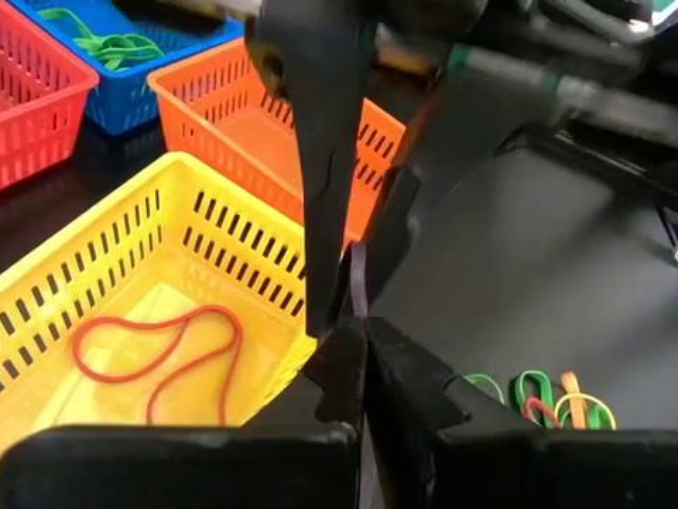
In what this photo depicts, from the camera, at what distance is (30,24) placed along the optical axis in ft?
0.75

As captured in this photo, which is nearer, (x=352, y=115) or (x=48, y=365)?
(x=352, y=115)

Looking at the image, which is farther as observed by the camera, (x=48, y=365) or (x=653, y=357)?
(x=653, y=357)

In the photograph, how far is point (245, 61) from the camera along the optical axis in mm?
305

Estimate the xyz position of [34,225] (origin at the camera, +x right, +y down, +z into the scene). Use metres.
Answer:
(-0.158, -0.015, 0.229)

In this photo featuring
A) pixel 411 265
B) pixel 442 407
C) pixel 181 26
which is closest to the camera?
pixel 442 407

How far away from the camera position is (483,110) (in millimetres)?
105

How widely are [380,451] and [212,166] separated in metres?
0.21

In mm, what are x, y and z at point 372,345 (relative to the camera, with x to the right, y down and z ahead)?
(6, 18, 90)

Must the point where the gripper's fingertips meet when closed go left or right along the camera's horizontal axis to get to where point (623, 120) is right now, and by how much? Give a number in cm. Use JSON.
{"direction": "right", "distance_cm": 6.5}

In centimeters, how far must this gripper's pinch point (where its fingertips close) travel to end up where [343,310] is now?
1.6

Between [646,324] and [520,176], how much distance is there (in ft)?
0.53

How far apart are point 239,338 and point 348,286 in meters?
0.12

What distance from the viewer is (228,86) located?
0.30 m

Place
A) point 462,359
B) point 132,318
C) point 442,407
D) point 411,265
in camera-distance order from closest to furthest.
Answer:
point 442,407, point 132,318, point 462,359, point 411,265

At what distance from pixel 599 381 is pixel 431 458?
31.5 cm

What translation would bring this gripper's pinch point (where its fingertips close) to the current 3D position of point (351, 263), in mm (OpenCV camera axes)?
(-2, -18, 13)

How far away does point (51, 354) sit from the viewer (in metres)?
0.19

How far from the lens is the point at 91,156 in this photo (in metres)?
0.27

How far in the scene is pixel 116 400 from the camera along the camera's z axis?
19.3 cm

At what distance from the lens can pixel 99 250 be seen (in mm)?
191

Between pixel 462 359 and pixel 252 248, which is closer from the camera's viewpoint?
pixel 252 248

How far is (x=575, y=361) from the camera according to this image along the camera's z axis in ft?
1.05

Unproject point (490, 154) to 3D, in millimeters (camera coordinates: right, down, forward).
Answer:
(37, -24, 112)

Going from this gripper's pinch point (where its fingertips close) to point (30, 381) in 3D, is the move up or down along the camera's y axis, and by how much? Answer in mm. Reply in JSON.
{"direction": "down", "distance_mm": 33}

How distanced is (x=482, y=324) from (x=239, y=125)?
0.710ft

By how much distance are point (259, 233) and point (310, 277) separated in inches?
4.24
